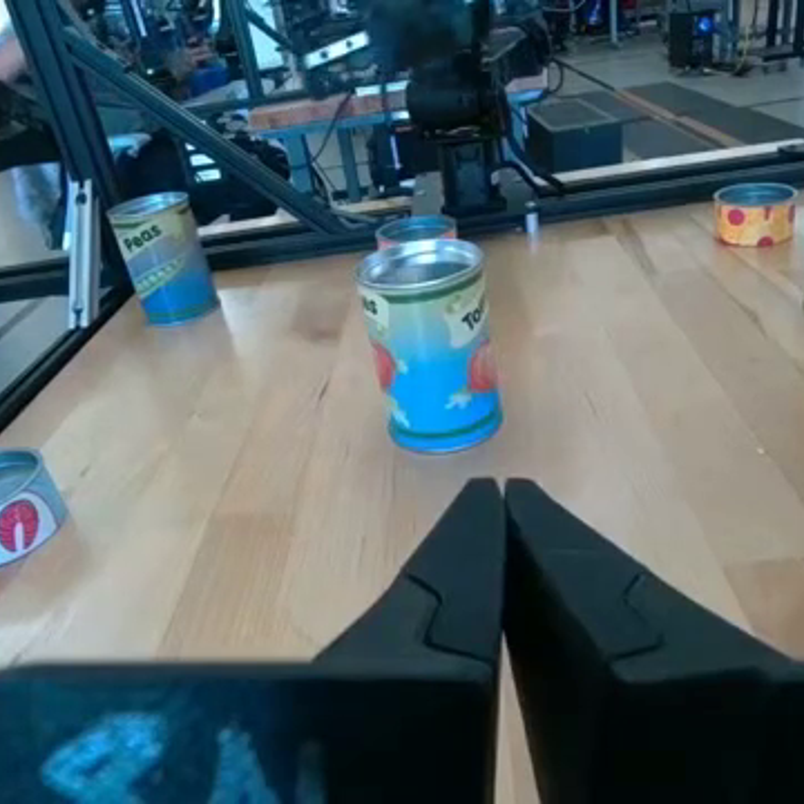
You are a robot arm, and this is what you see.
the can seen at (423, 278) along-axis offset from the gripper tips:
10.7 in.
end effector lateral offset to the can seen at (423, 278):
Left 0.6 in.
